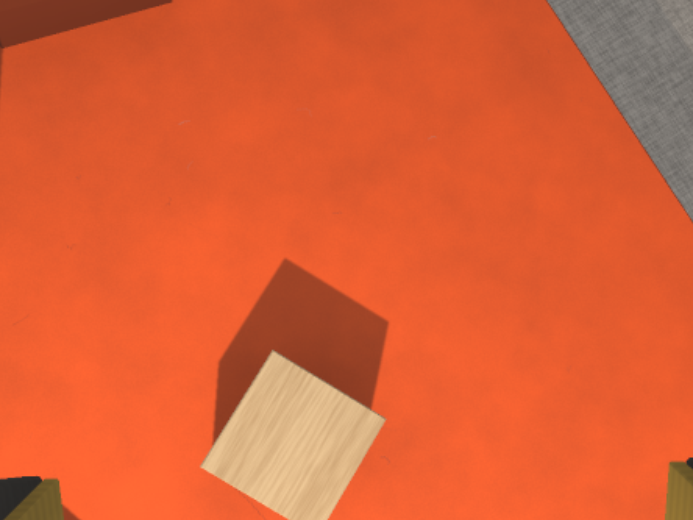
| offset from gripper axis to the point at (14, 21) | 154 mm to the left, then 112 mm up |
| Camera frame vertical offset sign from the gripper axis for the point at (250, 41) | Up |
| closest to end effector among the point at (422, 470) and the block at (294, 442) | The block at (294, 442) |
